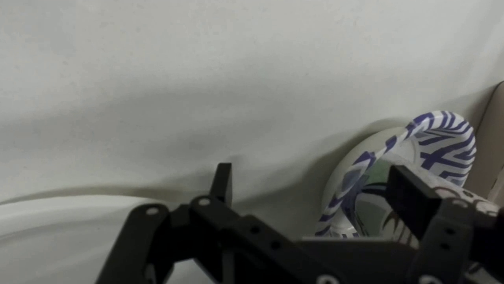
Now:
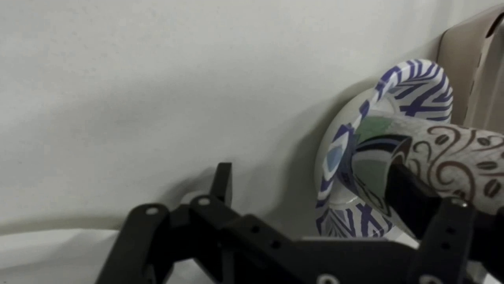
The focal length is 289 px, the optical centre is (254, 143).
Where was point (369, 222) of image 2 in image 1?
hidden
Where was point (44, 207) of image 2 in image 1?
[136, 178]
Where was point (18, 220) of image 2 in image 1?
[117, 184]
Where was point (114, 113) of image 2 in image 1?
[204, 114]
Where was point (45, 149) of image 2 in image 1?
[150, 134]
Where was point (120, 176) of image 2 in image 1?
[195, 164]
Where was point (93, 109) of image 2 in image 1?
[191, 109]
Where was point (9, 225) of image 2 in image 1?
[110, 187]
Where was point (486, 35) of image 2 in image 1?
out of view
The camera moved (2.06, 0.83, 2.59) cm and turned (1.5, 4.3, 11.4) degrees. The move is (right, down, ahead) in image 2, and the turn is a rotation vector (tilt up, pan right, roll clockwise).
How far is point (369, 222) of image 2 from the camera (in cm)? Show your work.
Same point in image 1: hidden, so can't triangulate
Depth by eye: about 23.1 cm
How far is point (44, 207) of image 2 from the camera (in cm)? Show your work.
Same point in image 1: (136, 178)
Lens distortion: small
Corrected for the turn = (136, 178) rotated by (-1.5, -4.3, -11.4) degrees = (120, 213)
Parallax in x = 120 - 44 = 76 px
Pixels from centre = 120 - 254 = -134 px
Depth = (focal length * move right - pixels from centre * move ahead) / parallax = (289 * 2.06 - (-134) * 2.59) / 76 = (595.34 - (-347.06)) / 76 = 942.4 / 76 = 12.4 cm
